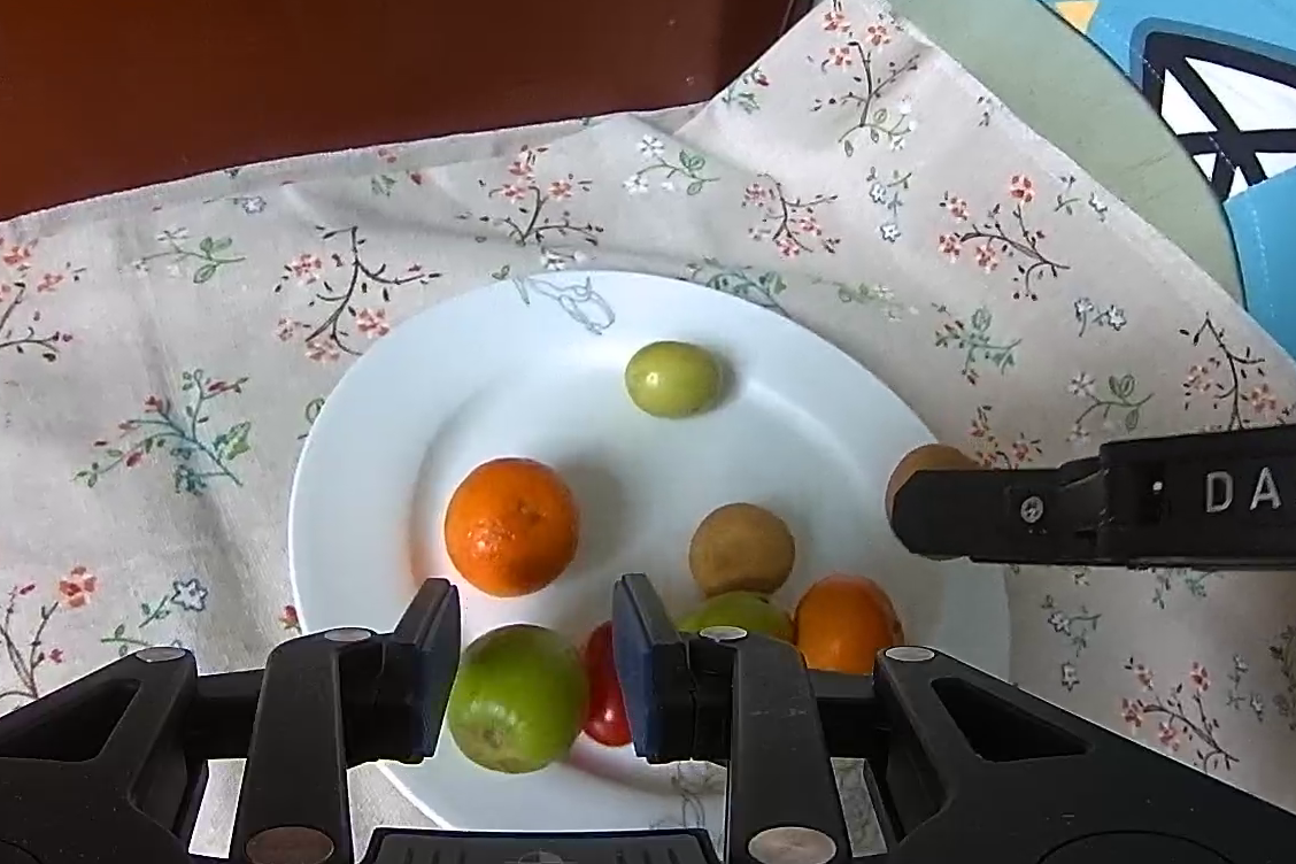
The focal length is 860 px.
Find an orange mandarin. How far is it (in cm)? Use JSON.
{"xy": [509, 526], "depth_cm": 19.5}
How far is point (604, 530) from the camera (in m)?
0.230
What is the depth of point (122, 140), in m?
0.262
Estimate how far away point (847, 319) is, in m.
0.314
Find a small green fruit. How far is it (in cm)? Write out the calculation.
Position in the image: (671, 380)
Opposite edges: (677, 341), (677, 418)
Span in the image = 418 - 341 = 77 px
Actual span ≈ 2.3 cm
Distance = focal length · actual span / span in the image = 860 · 2.3 / 77 = 25.7 cm
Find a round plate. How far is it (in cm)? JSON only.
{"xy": [370, 504], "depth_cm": 21.3}
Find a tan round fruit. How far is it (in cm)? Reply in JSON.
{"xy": [740, 548], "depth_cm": 20.9}
